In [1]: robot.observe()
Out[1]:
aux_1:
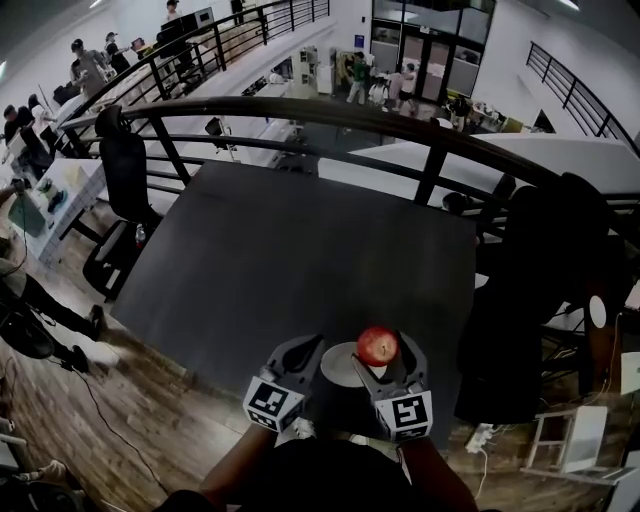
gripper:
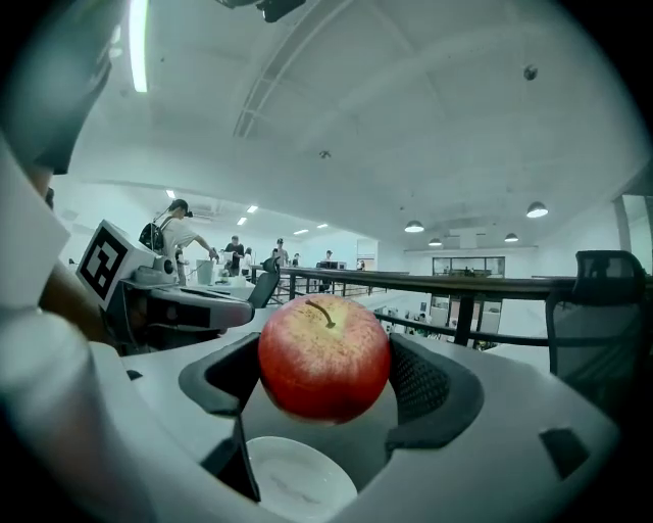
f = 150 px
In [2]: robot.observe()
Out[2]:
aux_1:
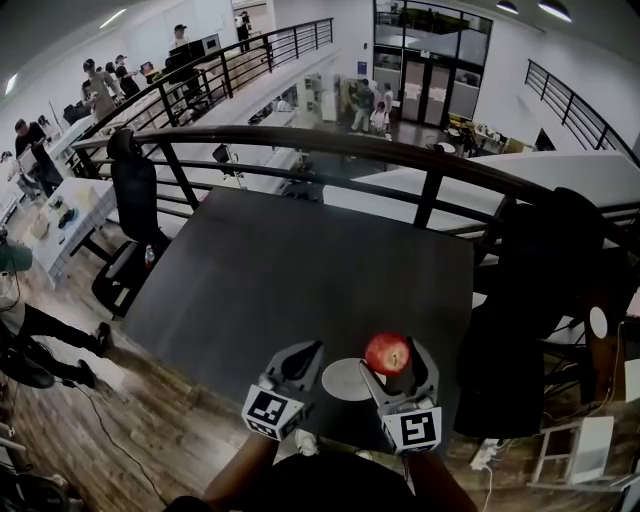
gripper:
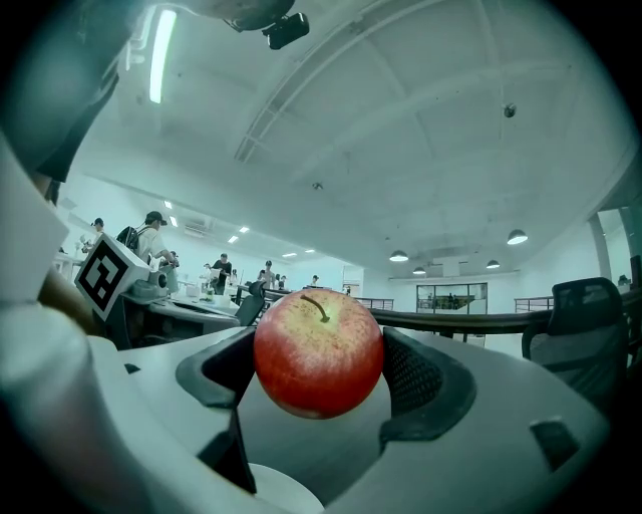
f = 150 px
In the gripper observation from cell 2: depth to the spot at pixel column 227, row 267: 3.8 m
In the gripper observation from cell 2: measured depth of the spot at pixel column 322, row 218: 4.0 m
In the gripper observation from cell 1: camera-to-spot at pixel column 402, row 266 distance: 6.1 m
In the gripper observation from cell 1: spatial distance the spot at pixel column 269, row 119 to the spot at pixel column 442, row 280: 3.4 m
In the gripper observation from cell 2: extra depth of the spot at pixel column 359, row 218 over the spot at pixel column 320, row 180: 1.2 m
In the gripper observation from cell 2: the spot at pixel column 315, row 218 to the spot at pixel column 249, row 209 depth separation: 1.0 m
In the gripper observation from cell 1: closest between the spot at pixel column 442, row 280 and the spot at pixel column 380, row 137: the spot at pixel column 442, row 280
